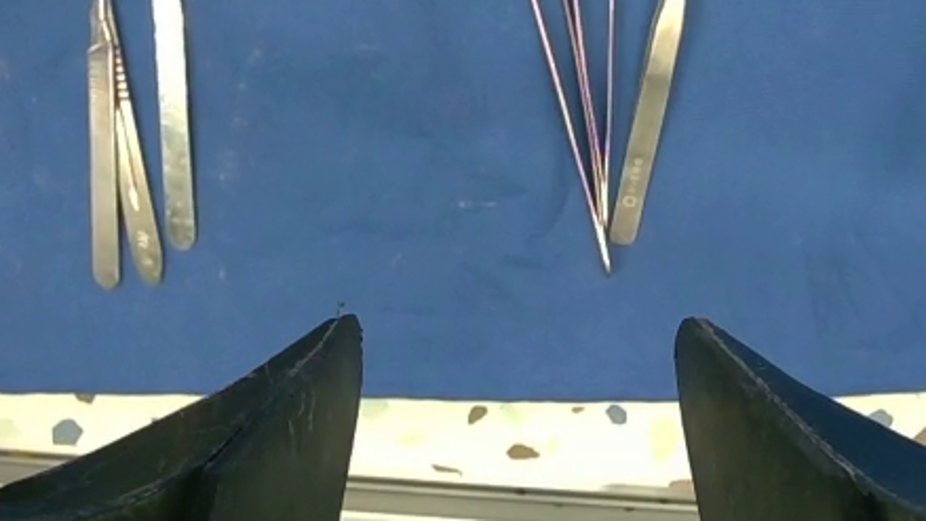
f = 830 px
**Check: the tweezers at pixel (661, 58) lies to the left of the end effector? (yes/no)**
No

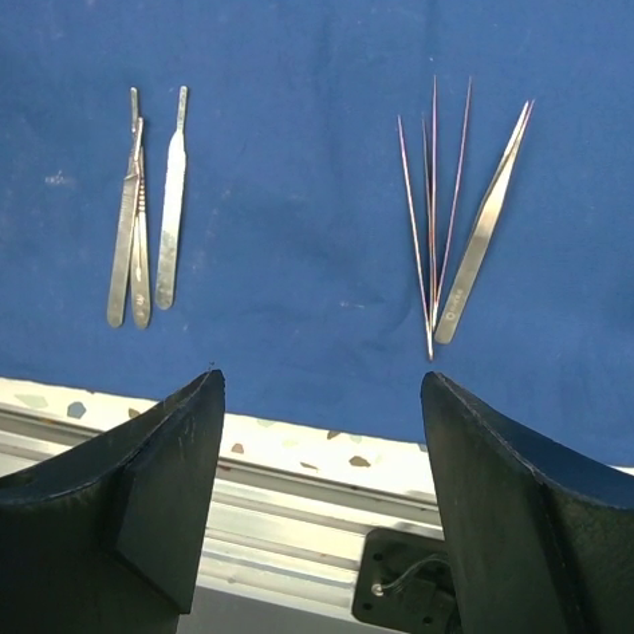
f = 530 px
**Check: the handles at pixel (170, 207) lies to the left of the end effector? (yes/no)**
Yes

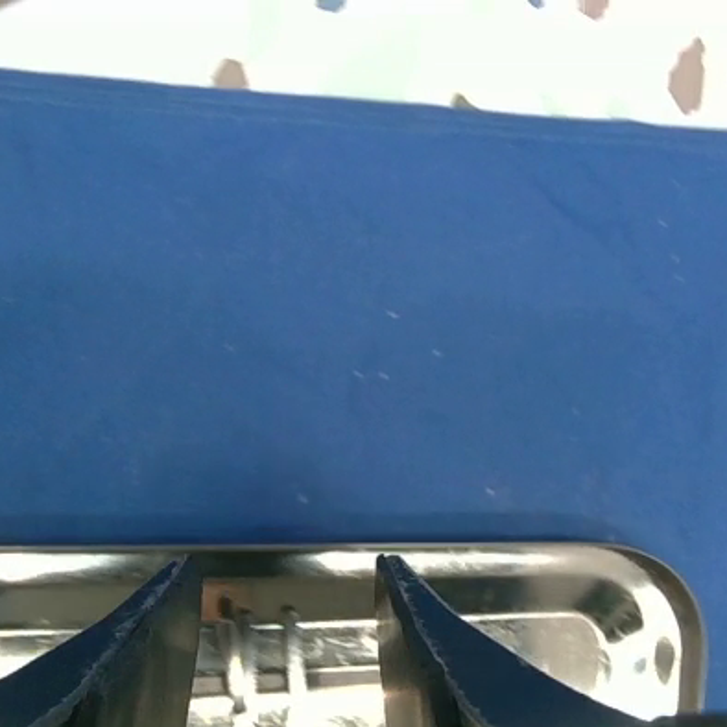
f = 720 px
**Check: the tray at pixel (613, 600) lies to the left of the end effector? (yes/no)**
No

